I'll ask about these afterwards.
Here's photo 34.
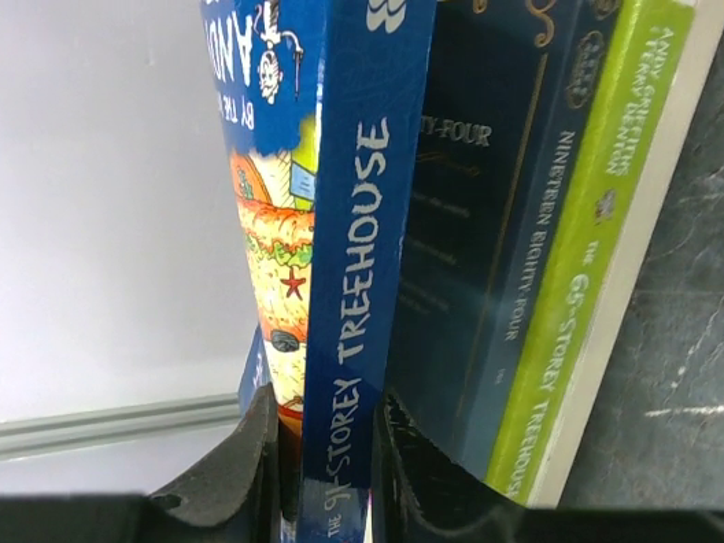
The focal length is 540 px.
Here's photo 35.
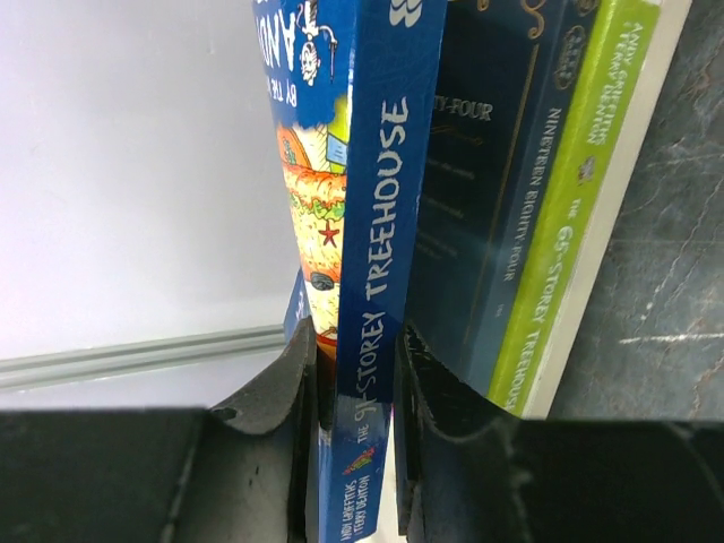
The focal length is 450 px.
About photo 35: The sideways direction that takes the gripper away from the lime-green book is left.
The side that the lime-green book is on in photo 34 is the right.
